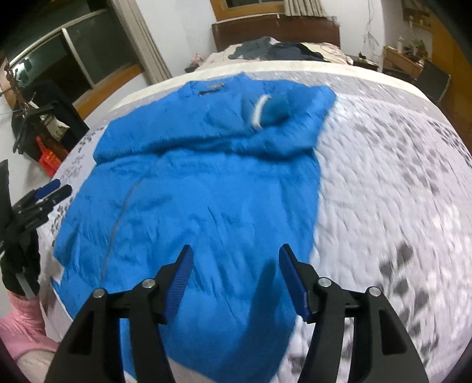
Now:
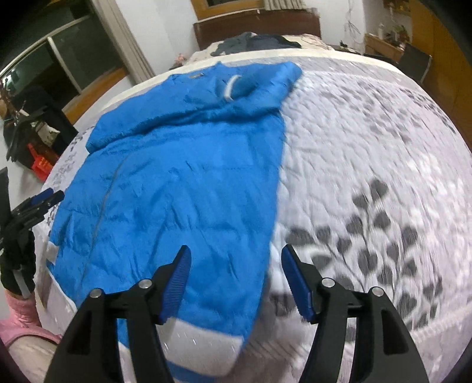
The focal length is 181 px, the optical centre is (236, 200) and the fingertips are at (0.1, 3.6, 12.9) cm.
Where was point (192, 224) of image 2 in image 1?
[216, 290]
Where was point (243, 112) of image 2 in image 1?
[276, 150]
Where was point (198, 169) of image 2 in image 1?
[223, 223]
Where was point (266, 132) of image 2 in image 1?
[302, 182]
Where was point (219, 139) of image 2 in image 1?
[246, 183]
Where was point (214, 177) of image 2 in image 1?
[241, 237]
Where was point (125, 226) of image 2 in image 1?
[138, 272]
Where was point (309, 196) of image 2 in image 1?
[339, 263]
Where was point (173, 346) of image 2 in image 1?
out of view
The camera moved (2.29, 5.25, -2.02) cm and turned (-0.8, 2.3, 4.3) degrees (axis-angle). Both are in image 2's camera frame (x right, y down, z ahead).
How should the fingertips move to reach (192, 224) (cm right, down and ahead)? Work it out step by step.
In image 1: (216, 290)
Lens distortion: too large to triangulate
Depth ≈ 15.9 cm
Right of the camera ≈ -4.0 cm
Down from the camera ≈ 2.2 cm
Offset = (right, down, depth) − fingertips = (-4.0, 2.2, 15.9) − (0.1, 3.6, 12.9) = (-4.1, -1.4, 3.0) cm
Would closing now pinch that exact spot? no
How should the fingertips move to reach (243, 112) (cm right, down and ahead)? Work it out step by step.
In image 1: (276, 150)
Lens distortion: too large to triangulate
Depth ≈ 21.7 cm
Right of the camera ≈ 1.0 cm
Down from the camera ≈ -11.6 cm
Offset = (right, down, depth) − fingertips = (1.0, -11.6, 21.7) − (0.1, 3.6, 12.9) = (0.9, -15.2, 8.8) cm
Would closing now pinch that exact spot? no
